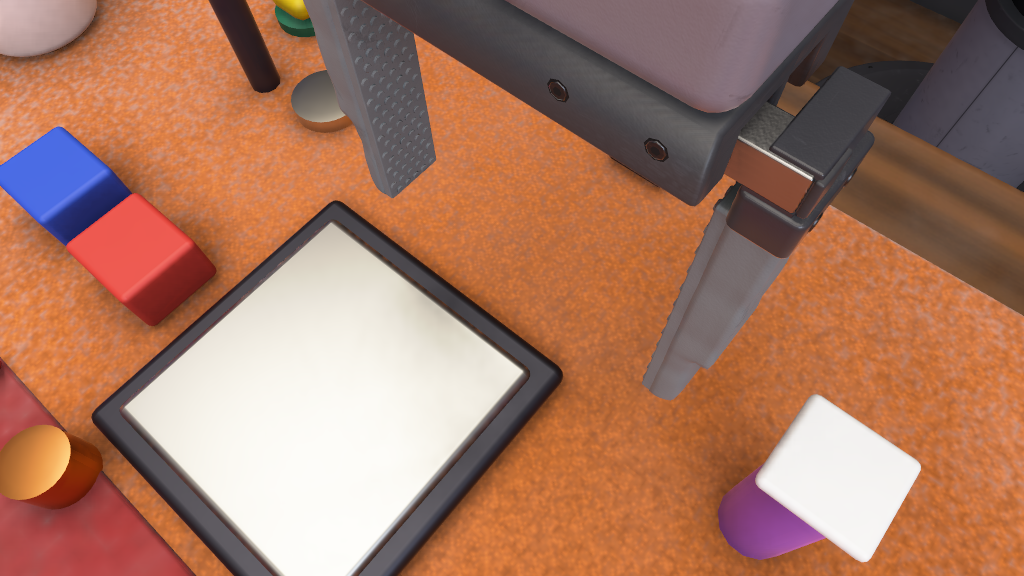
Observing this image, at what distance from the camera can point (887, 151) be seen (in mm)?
353

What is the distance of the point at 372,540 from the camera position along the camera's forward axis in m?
0.249

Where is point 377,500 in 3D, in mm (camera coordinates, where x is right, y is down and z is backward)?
(-50, 79, -255)

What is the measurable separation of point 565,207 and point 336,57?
0.510ft

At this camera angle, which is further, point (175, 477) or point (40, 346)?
point (40, 346)

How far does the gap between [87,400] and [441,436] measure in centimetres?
15.5

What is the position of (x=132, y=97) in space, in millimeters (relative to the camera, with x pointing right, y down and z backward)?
(-204, -102, -370)

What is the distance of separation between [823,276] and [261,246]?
259mm

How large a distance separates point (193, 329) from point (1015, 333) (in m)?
0.351

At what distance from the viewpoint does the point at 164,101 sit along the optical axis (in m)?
0.368

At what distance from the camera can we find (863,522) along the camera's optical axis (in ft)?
0.599

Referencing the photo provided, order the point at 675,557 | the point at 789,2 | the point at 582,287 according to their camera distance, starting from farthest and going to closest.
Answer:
the point at 582,287, the point at 675,557, the point at 789,2

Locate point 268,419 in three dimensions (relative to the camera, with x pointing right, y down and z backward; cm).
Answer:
(-9.6, 5.2, -27.1)

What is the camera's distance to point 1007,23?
2.149 feet

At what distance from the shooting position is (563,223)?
32.6 cm

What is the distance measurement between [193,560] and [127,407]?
66mm

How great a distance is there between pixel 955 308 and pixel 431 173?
246 millimetres

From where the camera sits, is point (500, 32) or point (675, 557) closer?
point (500, 32)

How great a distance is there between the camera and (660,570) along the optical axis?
0.254 m

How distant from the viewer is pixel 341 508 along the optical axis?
0.254 meters

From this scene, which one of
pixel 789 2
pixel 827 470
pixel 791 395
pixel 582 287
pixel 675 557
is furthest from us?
pixel 582 287

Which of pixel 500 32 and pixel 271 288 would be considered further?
pixel 271 288

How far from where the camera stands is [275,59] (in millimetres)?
380
